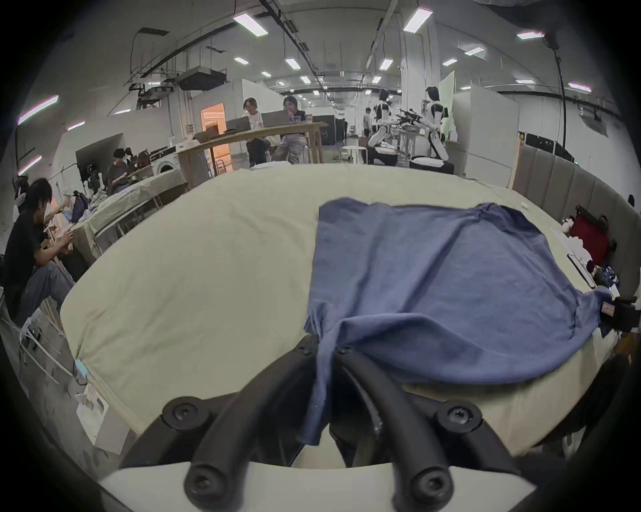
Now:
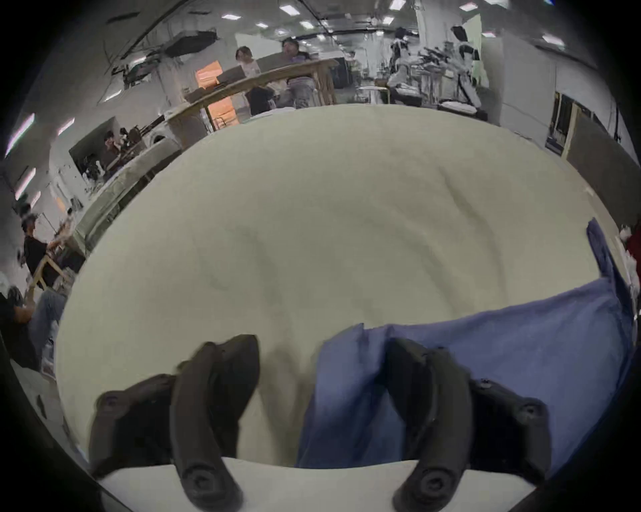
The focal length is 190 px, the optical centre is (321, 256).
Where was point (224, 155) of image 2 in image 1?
[248, 190]
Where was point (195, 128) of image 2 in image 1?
[199, 166]
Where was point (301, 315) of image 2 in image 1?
[305, 240]
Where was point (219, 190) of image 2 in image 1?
[254, 207]
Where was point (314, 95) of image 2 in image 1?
[304, 151]
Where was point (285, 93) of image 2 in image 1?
[280, 147]
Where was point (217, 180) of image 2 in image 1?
[250, 202]
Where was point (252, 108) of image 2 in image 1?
[250, 157]
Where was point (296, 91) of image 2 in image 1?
[290, 146]
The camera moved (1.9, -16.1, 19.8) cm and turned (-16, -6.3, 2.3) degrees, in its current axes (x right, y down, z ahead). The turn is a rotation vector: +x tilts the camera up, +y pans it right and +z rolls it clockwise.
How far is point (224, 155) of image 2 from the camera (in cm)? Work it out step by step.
Match in image 1: (248, 190)
Lens distortion: too large to triangulate
Estimated depth ≈ 38.1 cm
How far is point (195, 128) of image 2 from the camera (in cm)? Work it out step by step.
Match in image 1: (199, 166)
Lens distortion: too large to triangulate
Estimated depth ≈ 160.1 cm
